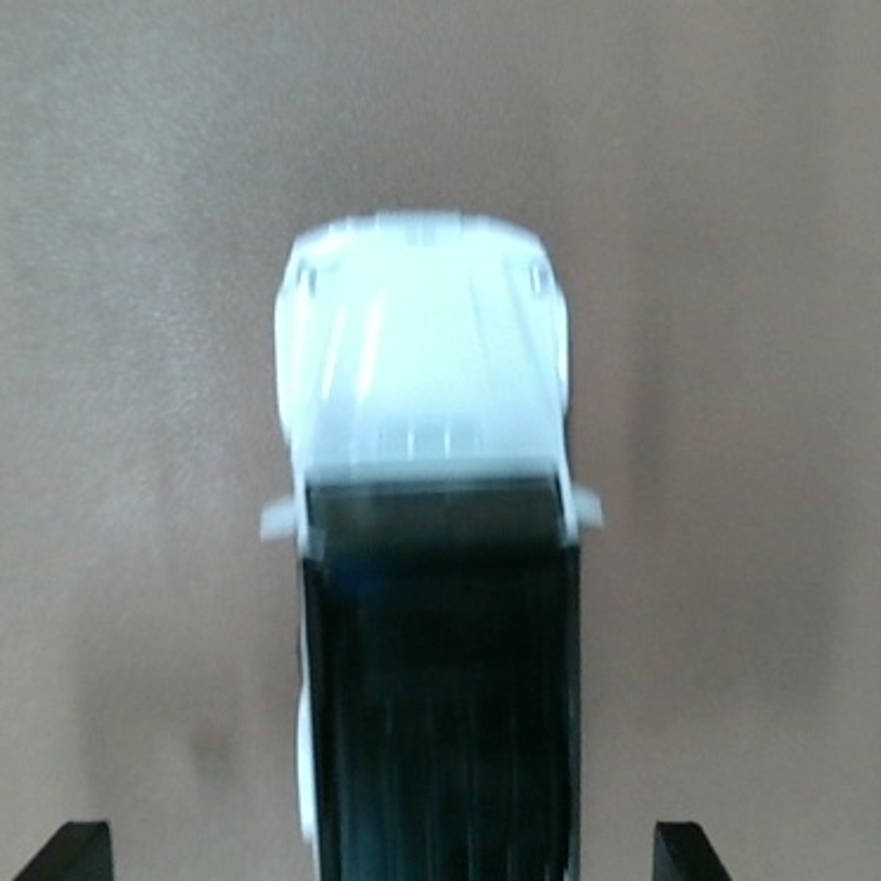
Vertical fingertip aim correction toward the jeep @ (432, 576) (wrist cam): up
the jeep @ (432, 576) depth from viewpoint: 13.5 centimeters
the jeep @ (432, 576) offset from gripper (L/R): right by 0.9 centimeters
